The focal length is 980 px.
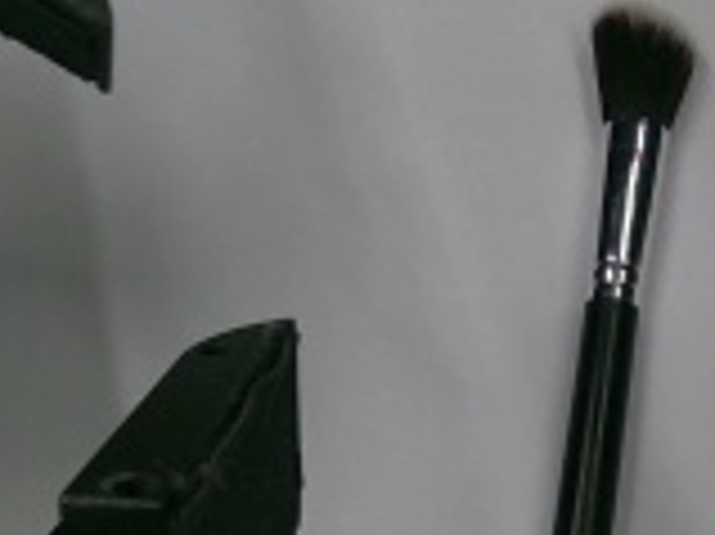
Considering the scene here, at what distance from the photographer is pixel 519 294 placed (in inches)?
8.83

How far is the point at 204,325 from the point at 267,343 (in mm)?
142

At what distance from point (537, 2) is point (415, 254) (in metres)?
0.078

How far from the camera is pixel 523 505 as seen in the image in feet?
0.670

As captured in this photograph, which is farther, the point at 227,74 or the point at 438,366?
the point at 227,74

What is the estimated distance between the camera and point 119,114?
10.40 inches

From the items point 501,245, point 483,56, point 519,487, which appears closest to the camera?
point 519,487

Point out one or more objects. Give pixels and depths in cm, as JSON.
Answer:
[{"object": "brush", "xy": [609, 361], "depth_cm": 20.7}]

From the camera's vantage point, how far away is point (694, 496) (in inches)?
7.79

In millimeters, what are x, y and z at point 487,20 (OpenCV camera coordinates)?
(35, -65, 257)

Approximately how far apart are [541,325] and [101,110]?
0.129 meters

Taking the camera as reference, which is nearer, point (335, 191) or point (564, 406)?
point (564, 406)

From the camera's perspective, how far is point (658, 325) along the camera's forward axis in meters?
0.215

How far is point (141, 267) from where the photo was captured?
0.245 metres

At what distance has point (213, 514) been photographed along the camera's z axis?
7.4 centimetres

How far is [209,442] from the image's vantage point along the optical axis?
0.250 feet

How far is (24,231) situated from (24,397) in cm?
4.4

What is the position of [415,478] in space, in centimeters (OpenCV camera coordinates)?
(1.3, 4.6, 21.1)
